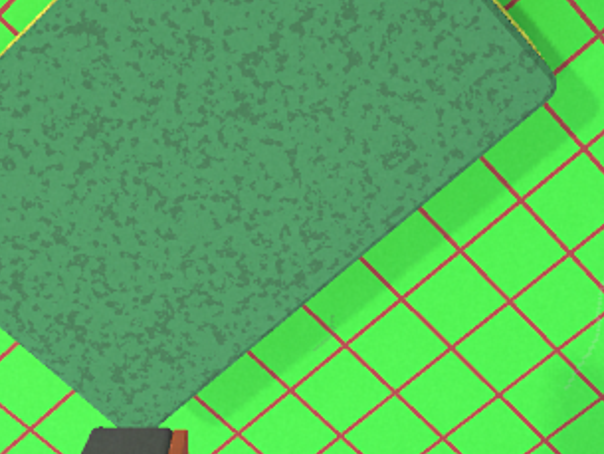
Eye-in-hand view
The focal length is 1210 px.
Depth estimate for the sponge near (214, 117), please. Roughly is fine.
Roughly 0.18 meters from the viewpoint.

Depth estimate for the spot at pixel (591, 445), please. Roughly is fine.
Roughly 0.23 meters from the viewpoint.

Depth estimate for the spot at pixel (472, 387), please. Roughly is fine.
Roughly 0.23 meters from the viewpoint.

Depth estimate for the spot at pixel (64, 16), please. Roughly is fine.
Roughly 0.17 meters from the viewpoint.

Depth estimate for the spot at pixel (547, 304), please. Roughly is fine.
Roughly 0.22 meters from the viewpoint.

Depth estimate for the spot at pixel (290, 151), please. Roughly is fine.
Roughly 0.18 meters from the viewpoint.

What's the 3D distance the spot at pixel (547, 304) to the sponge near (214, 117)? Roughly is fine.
That's roughly 0.08 meters.

